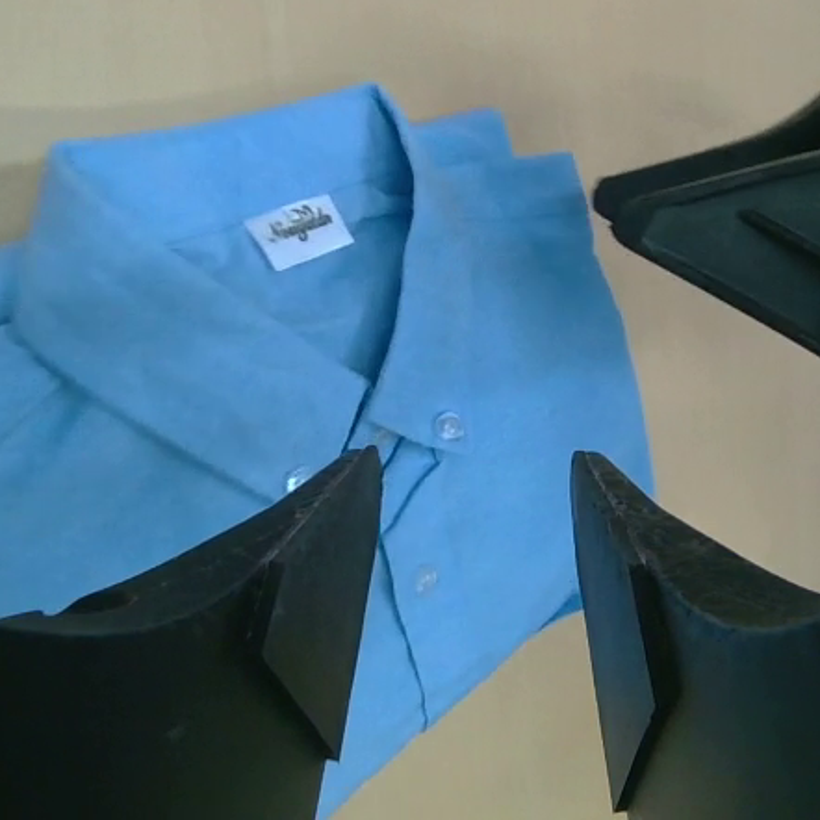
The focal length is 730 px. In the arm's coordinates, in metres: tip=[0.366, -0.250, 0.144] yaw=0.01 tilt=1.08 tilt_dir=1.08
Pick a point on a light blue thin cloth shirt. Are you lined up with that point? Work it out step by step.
Light blue thin cloth shirt: at (166, 383)
Where the gripper would land, going straight down: (265, 436)
Offset right in the image ≈ -0.027 m
Offset up in the image ≈ 0.017 m
Image right, in the arm's axes = (cos(yaw), sin(yaw)) = (cos(0.01), sin(0.01)) = (1.000, 0.010)
Image up, in the arm's axes = (-sin(yaw), cos(yaw)) = (-0.010, 1.000)
Move = offset right * image right + offset up * image up = -0.027 * (1.000, 0.010) + 0.017 * (-0.010, 1.000) = (-0.027, 0.017) m
New position = tip + move = (0.366, -0.250) + (-0.027, 0.017) = (0.339, -0.233) m
Distance to move = sqrt((-0.027)^2 + 0.017^2) = 0.032 m
Lined up (within 0.02 m)? 0.032 >= 0.02, so no
